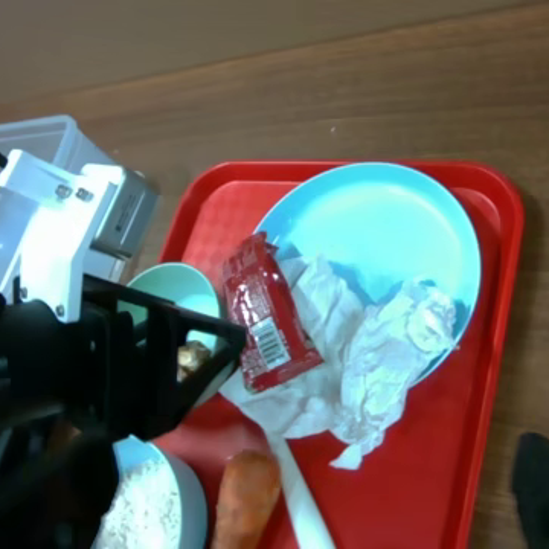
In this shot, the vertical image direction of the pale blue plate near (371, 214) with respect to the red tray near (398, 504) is up.
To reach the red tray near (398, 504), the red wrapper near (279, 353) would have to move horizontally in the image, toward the right.
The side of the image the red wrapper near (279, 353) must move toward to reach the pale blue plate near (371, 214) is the right.
